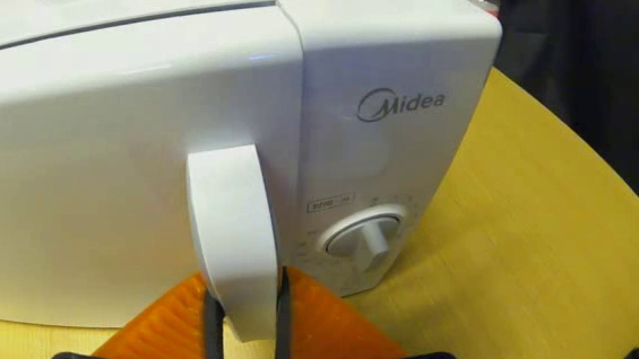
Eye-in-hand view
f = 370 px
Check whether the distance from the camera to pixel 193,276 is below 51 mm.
nope
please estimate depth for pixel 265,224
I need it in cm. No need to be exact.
Estimated at 10 cm.
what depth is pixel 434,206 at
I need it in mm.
About 345 mm.
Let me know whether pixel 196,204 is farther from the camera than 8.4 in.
nope
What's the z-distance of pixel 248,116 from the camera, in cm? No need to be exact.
Roughly 9 cm from the viewpoint.
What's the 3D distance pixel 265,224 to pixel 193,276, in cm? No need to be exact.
About 5 cm, straight-line.
